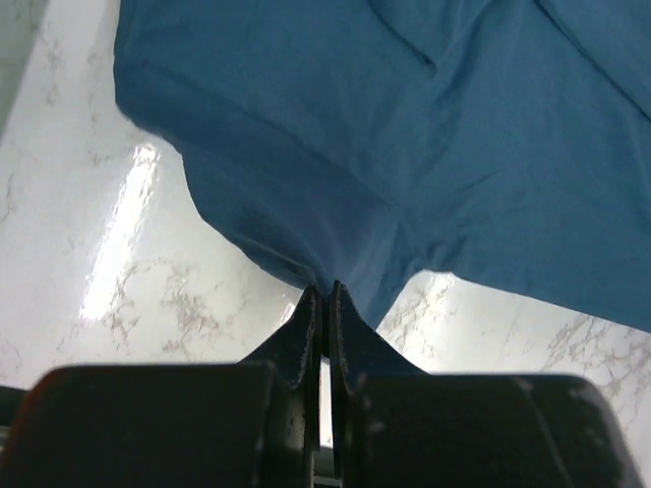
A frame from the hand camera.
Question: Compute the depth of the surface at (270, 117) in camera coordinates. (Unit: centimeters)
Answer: Around 26.4 centimeters

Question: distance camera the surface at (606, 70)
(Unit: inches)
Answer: Around 13.0 inches

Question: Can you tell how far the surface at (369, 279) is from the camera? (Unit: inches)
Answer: Around 11.6 inches

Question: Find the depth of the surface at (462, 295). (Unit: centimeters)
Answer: Around 32.8 centimeters

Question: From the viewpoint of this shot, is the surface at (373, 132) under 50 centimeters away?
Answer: Yep

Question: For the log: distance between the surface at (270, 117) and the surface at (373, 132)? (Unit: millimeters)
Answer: Around 73 millimeters

